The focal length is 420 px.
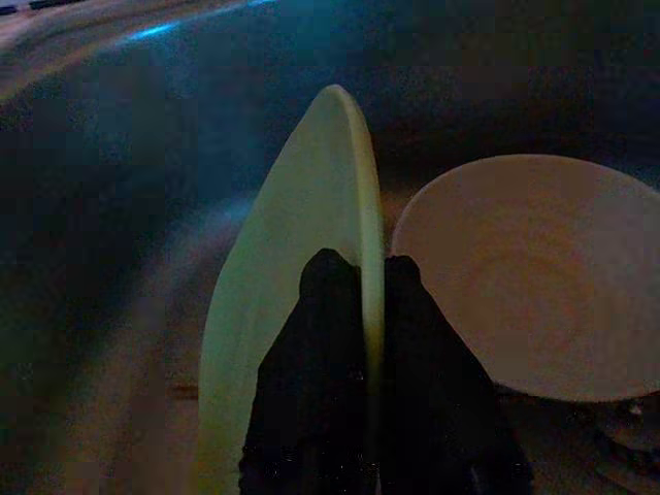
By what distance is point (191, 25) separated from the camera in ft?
0.87

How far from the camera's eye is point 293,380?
0.06m

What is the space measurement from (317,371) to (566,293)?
26.8 centimetres

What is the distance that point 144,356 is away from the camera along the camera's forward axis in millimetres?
290

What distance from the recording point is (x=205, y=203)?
1.113 ft

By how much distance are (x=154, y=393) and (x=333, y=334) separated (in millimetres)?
257

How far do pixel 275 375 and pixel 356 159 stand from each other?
47 mm

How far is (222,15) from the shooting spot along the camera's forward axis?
0.860 feet

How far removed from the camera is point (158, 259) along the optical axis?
12.91 inches

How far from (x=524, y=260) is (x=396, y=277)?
0.820ft

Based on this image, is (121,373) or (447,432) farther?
(121,373)

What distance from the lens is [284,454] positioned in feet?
0.18

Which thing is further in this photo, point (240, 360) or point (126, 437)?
point (126, 437)

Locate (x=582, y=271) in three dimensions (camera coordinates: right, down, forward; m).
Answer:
(0.171, 0.020, 0.276)

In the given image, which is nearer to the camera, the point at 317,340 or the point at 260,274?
the point at 317,340

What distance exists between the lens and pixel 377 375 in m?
0.07

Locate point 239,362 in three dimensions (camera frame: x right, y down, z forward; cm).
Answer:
(-4.2, 5.7, 19.5)
